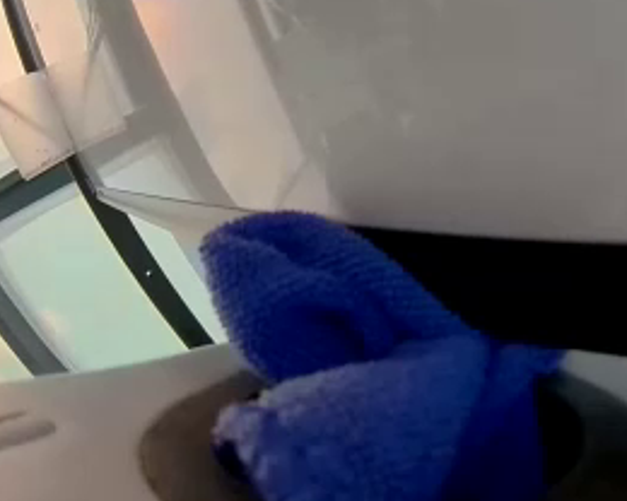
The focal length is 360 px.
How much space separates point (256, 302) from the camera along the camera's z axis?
76 millimetres

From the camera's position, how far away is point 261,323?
0.077 metres

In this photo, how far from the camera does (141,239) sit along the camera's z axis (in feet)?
1.768

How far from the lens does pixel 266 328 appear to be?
7.7 cm

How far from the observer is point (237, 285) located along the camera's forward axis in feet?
0.255

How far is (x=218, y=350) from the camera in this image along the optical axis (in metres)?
0.094
